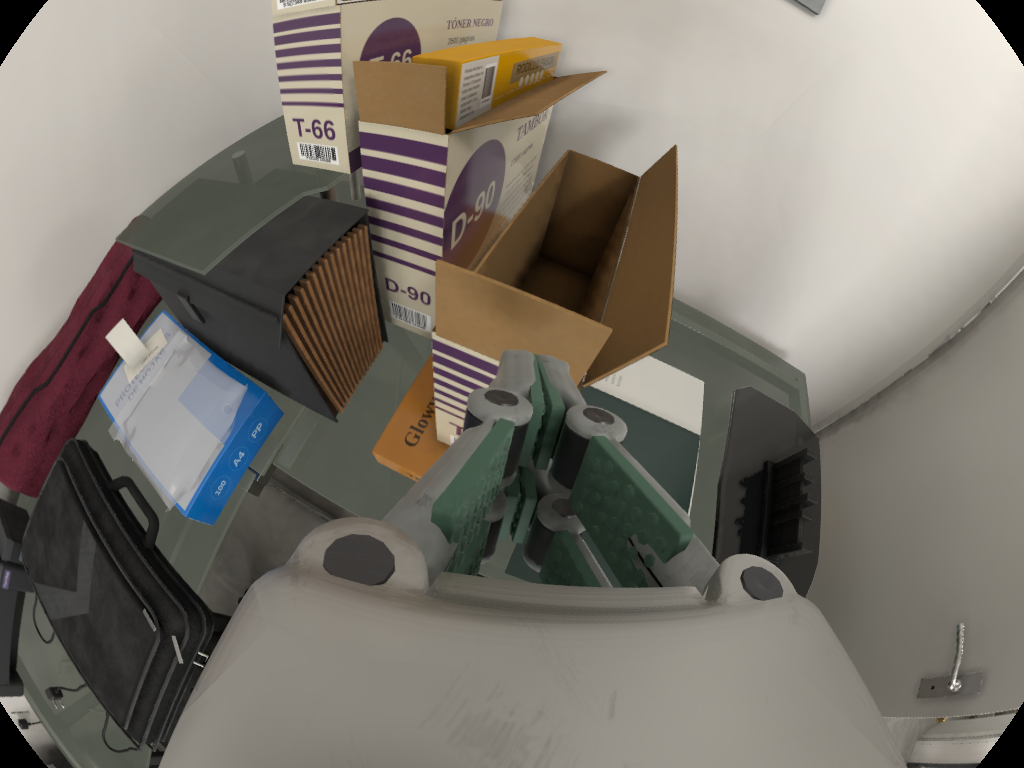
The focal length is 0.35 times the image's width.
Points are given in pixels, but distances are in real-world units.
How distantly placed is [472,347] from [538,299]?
0.242ft

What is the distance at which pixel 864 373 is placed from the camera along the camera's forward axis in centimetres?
67.9

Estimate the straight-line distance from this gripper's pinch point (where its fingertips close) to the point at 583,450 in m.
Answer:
0.046

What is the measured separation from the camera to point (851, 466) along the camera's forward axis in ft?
2.362

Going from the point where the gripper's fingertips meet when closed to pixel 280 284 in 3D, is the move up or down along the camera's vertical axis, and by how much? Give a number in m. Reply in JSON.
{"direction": "up", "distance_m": 0.107}

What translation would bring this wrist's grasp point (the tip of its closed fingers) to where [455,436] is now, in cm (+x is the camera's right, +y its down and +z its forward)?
(-6.8, 4.3, 28.1)

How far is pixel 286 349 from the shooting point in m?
0.318

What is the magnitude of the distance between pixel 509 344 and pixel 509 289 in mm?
47

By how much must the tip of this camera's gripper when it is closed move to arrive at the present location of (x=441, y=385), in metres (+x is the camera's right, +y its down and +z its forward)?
(-0.066, -0.016, 0.188)

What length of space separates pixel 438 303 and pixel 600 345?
4.03 inches

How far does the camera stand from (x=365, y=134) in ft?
0.962

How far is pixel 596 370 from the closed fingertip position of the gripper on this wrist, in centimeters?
12.7

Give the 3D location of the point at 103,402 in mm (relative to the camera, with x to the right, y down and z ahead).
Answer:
(-679, 31, 324)

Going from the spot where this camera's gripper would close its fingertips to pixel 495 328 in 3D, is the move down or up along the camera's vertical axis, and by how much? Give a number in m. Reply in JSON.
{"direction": "up", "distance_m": 0.051}

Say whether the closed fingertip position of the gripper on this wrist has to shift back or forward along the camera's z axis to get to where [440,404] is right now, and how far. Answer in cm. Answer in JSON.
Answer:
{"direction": "forward", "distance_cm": 22.3}

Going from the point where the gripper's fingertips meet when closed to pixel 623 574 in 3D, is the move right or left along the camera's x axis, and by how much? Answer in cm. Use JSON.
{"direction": "right", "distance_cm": 1.8}

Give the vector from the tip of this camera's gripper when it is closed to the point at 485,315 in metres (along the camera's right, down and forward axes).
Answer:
(-0.020, -0.058, 0.086)

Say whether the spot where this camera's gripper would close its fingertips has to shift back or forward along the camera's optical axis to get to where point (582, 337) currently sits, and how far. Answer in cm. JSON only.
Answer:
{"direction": "forward", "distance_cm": 7.1}

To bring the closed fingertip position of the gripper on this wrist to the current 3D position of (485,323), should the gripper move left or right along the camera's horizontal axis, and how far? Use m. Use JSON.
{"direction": "left", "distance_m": 0.020}

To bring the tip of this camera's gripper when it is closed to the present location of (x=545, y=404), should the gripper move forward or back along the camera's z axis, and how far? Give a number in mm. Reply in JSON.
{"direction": "back", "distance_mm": 30}
